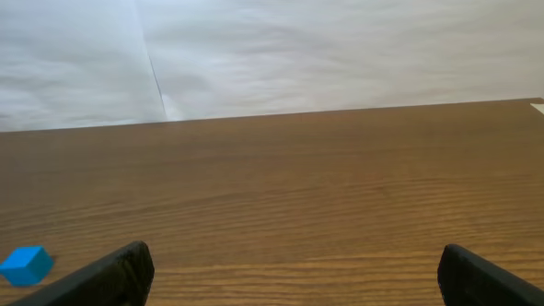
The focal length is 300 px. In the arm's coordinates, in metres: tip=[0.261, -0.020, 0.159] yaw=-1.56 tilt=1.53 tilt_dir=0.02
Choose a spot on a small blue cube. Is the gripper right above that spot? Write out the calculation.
Small blue cube: pixel (25, 268)
Going straight down, the gripper lands: below the image
Offset right in the image ≈ -0.271 m
Offset up in the image ≈ 0.124 m
Image right, in the arm's axes = (cos(yaw), sin(yaw)) = (cos(-1.56), sin(-1.56)) = (0.011, -1.000)
Image up, in the arm's axes = (-sin(yaw), cos(yaw)) = (1.000, 0.011)
Move = offset right × image right + offset up × image up = -0.271 × (0.011, -1.000) + 0.124 × (1.000, 0.011) = (0.121, 0.272) m
New position = tip + move = (0.261, -0.020) + (0.121, 0.272) = (0.382, 0.252) m
Distance to move = √(0.121² + 0.272²) = 0.298 m
Lined up (within 0.02 m)? 0.298 ≥ 0.02, so no
